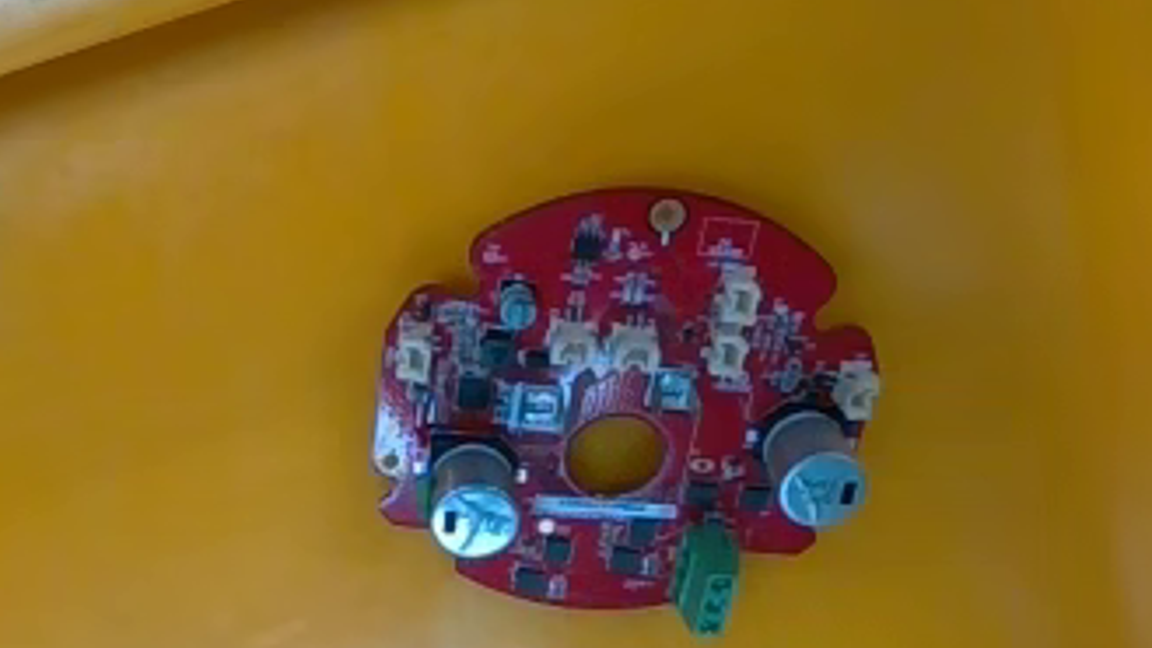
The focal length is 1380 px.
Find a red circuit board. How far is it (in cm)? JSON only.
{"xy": [698, 320], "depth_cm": 24.5}
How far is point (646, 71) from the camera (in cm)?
24.4
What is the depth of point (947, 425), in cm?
27.2
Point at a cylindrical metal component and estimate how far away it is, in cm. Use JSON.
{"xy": [474, 499], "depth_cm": 24.5}
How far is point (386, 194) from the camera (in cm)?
24.8
